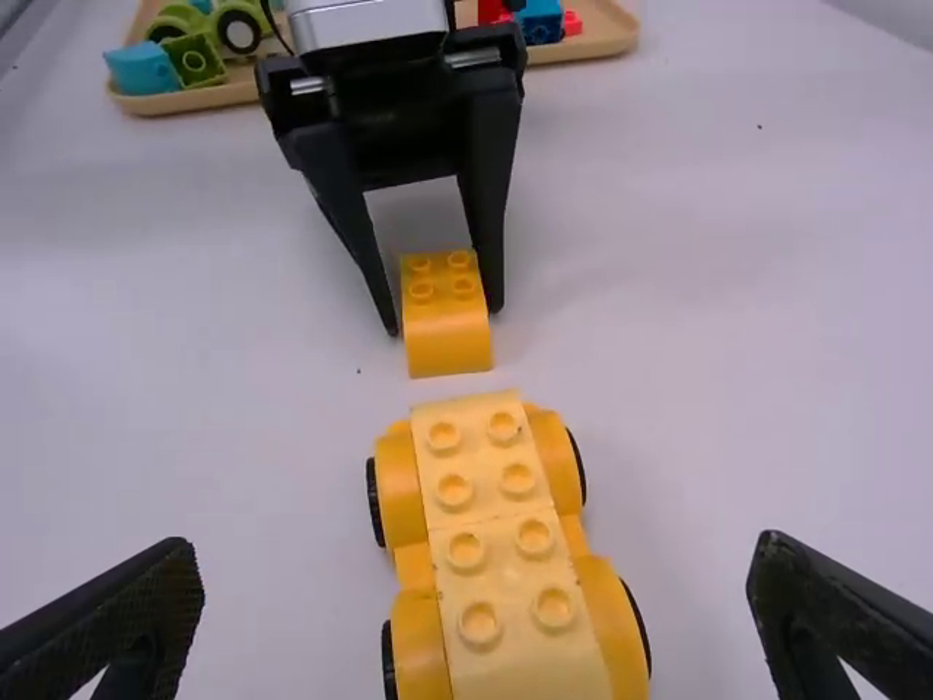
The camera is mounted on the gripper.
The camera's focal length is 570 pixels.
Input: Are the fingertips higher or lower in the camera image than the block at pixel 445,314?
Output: lower
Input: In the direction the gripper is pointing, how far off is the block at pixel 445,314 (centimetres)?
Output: ~12.7 cm
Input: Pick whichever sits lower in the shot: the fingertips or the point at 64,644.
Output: the point at 64,644
